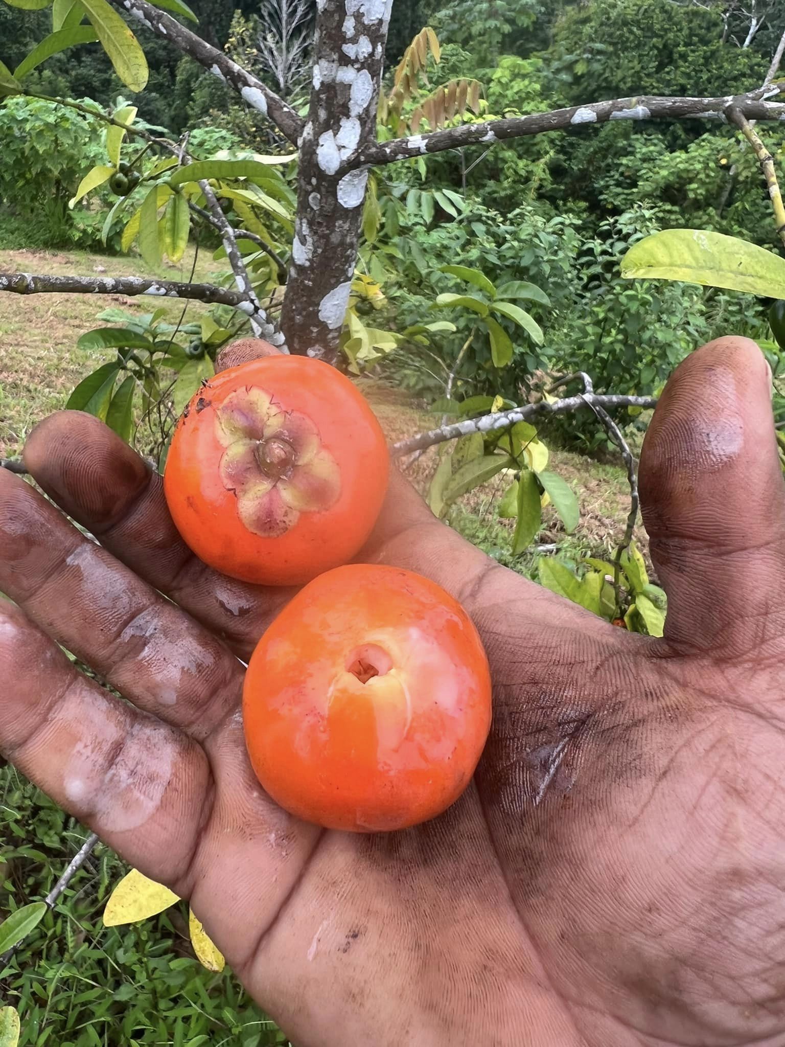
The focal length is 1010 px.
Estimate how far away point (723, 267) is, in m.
0.54
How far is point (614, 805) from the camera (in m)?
0.59
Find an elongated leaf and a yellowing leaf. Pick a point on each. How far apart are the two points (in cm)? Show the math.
Elongated leaf: pixel (227, 168), depth ≈ 71.3 cm
Yellowing leaf: pixel (136, 900), depth ≈ 74.7 cm
Gap across the image ≈ 53.3 cm
Depth gap = 74.7 - 71.3 = 3.4 cm
Total distance = sqrt(gap across the image^2 + depth gap^2) = sqrt(53.3^2 + 3.4^2) = 53.4 cm
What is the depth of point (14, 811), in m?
0.96
